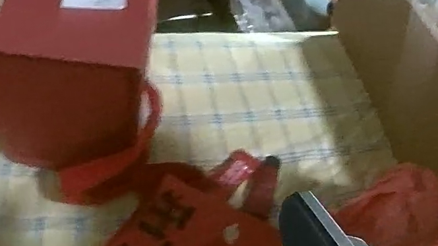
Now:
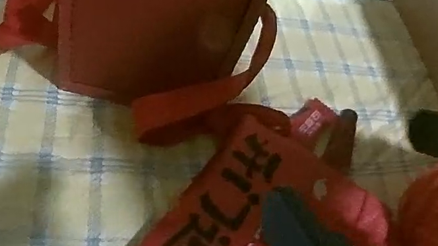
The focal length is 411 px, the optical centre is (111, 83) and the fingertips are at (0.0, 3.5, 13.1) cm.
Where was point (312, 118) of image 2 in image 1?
[233, 168]
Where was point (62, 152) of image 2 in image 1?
[13, 214]
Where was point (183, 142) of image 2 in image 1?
[112, 200]
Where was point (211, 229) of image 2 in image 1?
out of view
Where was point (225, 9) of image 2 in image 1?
[113, 98]
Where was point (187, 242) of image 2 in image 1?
out of view
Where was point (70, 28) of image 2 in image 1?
[2, 120]
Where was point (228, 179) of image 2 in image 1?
[144, 230]
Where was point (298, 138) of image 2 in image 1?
[216, 188]
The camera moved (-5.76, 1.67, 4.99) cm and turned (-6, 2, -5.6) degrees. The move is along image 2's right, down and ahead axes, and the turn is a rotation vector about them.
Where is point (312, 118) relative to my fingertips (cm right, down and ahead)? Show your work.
Same point in image 1: (233, 168)
Lens distortion: too large to triangulate
Depth ≈ 25.2 cm
Right of the camera ≈ 13.5 cm
Down from the camera ≈ 2.3 cm
From the fingertips = (right, down, depth) - fingertips = (13.5, 2.3, 25.2) - (0.0, 3.5, 13.1) = (13.5, -1.2, 12.1) cm
Is that point where the fingertips would close? no
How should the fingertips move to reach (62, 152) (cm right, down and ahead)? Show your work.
Same point in image 1: (13, 214)
Lens distortion: too large to triangulate
Depth ≈ 22.4 cm
Right of the camera = (x - centre x) · depth / focal length = (62 - 111) · 22.4 / 411 = -2.7 cm
Down from the camera = (y - centre y) · depth / focal length = (152 - 83) · 22.4 / 411 = 3.8 cm
From the fingertips = (right, down, depth) - fingertips = (-2.7, 3.8, 22.4) - (0.0, 3.5, 13.1) = (-2.7, 0.3, 9.3) cm
Is that point where the fingertips would close? no
